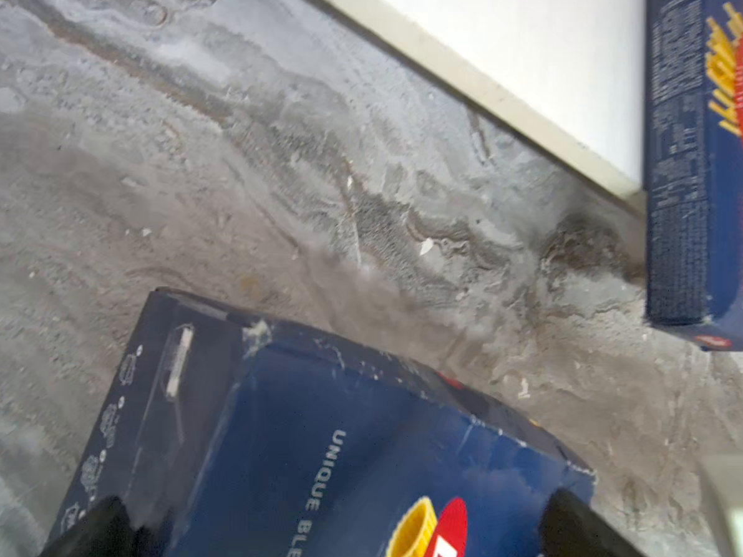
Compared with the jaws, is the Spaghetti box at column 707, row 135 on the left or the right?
Right
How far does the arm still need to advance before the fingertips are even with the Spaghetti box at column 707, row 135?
18.0cm
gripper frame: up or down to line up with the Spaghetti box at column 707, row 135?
Up
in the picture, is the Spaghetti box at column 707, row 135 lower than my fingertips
No
